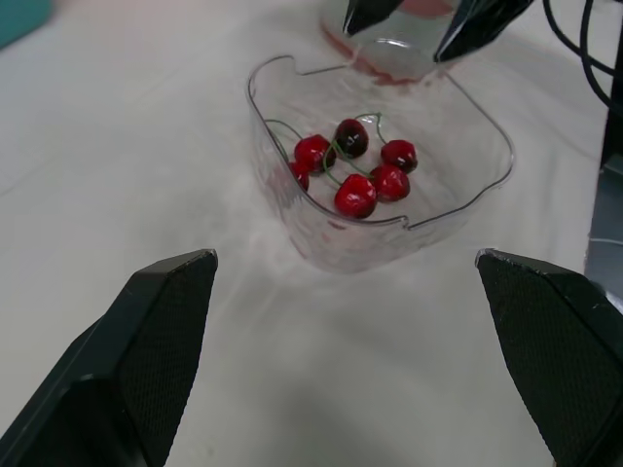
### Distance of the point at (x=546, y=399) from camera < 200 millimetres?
Yep.

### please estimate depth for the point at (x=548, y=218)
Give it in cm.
33.1

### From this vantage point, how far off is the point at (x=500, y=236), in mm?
308

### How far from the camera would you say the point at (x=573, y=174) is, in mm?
369

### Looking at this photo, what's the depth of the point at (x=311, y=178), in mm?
312

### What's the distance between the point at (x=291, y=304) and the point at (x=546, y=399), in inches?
7.4

